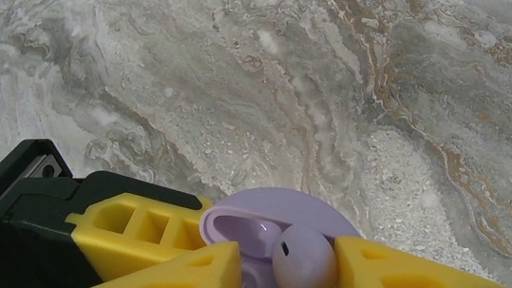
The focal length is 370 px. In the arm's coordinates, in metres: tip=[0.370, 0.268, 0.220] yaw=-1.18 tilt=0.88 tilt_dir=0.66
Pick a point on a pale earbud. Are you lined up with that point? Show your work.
Pale earbud: pixel (305, 272)
Going straight down, the gripper lands at: (286, 255)
Offset right in the image: about 0.006 m
Offset up in the image: about -0.004 m
Image right, in the arm's axes = (cos(yaw), sin(yaw)) = (cos(-1.18), sin(-1.18)) = (0.381, -0.925)
Image up, in the arm's axes = (-sin(yaw), cos(yaw)) = (0.925, 0.381)
Move = offset right * image right + offset up * image up = 0.006 * (0.381, -0.925) + (-0.004) * (0.925, 0.381) = (-0.001, -0.007) m
Goal = tip + move = (0.370, 0.268) + (-0.001, -0.007) = (0.369, 0.261) m
Distance to move = sqrt((-0.001)^2 + (-0.007)^2) = 0.007 m
Lined up (within 0.02 m)? 0.007 < 0.02, so yes
